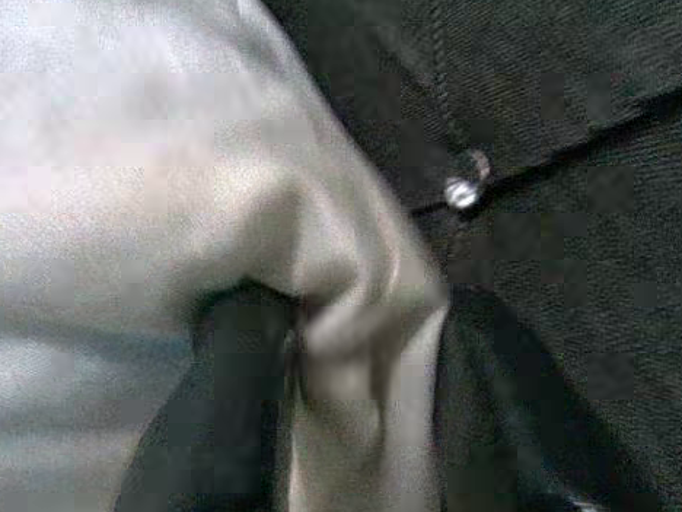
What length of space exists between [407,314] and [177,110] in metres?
0.046

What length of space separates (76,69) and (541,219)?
0.314 ft

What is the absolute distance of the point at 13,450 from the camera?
0.275 ft

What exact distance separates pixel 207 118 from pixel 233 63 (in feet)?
0.060

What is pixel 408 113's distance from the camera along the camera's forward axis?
17.0cm

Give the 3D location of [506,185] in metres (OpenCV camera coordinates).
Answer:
(0.038, -0.016, 0.141)

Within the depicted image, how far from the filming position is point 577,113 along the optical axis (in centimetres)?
12.3

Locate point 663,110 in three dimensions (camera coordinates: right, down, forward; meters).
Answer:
(0.056, -0.025, 0.108)

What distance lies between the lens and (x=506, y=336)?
3.20 inches

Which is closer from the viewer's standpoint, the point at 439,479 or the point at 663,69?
the point at 439,479

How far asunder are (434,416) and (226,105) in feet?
0.185

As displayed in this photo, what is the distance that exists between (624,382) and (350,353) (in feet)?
0.200

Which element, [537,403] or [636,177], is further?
[636,177]

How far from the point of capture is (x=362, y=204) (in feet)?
0.306

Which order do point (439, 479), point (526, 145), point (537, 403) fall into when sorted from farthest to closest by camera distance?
point (526, 145) > point (439, 479) > point (537, 403)

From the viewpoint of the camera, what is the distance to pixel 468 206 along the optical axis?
153 millimetres

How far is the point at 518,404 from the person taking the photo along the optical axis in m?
0.067

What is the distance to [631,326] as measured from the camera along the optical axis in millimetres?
115

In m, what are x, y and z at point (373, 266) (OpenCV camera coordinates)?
(0.005, 0.002, 0.089)

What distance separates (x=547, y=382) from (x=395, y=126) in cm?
11.8

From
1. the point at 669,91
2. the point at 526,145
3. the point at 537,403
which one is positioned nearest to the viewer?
the point at 537,403

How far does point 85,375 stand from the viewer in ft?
0.268
